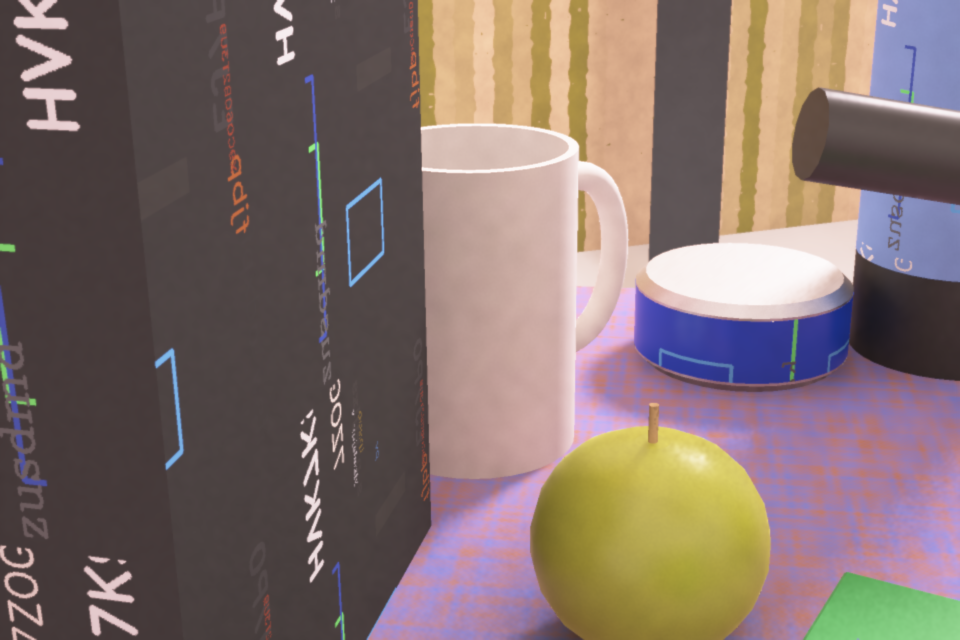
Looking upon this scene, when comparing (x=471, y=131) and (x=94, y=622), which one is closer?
(x=94, y=622)

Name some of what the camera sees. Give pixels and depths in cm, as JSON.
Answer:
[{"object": "mug", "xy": [509, 293], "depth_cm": 42.8}]

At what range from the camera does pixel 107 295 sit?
22.6 cm

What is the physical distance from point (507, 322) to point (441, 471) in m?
0.06

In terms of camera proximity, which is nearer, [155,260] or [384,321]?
[155,260]

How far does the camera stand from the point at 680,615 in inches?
12.83

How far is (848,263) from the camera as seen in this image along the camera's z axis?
3406 millimetres

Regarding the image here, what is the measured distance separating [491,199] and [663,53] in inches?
98.71

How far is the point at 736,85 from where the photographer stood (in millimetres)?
3506

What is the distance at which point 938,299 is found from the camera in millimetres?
514

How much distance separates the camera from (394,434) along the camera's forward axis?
0.37 metres

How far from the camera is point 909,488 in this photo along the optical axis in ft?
1.44

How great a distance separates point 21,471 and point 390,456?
0.457ft

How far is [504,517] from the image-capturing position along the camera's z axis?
42.5 cm

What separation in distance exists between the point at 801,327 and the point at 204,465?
305mm

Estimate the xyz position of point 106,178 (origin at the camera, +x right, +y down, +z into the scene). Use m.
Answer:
(-0.060, -0.023, 0.218)

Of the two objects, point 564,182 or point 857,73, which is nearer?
point 564,182

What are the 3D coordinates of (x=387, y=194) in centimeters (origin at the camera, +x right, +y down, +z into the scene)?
(-2.4, -3.2, 34.9)
